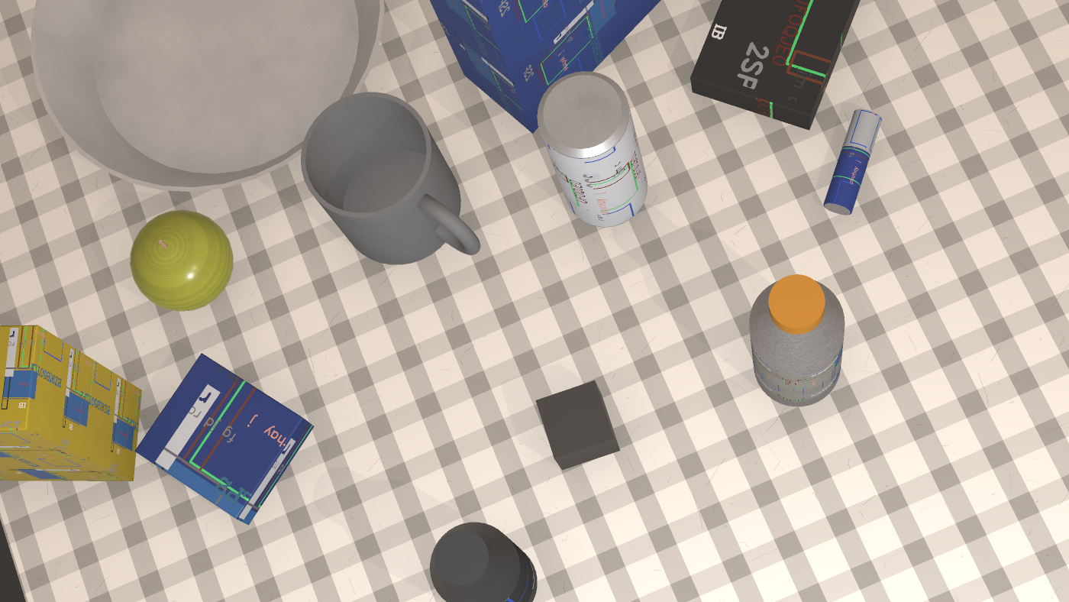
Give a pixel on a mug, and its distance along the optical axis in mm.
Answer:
(376,173), 1148 mm

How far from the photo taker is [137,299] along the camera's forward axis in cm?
115.3

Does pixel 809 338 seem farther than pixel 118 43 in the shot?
No

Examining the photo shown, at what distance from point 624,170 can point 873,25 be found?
214 millimetres

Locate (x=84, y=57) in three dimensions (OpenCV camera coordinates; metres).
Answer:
(-0.306, -0.165, 1.195)

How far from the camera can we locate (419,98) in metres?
1.163

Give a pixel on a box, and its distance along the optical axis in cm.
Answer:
(224, 438), 108.9 cm

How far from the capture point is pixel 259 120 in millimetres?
1171

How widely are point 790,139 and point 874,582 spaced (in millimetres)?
283

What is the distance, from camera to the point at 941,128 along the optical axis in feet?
3.627

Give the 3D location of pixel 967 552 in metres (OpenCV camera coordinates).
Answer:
(0.254, 0.148, 1.033)

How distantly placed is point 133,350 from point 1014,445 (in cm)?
55.7

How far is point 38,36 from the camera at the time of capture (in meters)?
1.168

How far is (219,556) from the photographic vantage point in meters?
1.097

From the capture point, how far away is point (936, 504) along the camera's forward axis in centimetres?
104.3

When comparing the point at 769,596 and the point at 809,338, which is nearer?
the point at 809,338

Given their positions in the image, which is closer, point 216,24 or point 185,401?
point 185,401

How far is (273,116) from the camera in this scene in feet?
3.838

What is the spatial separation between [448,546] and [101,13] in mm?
485
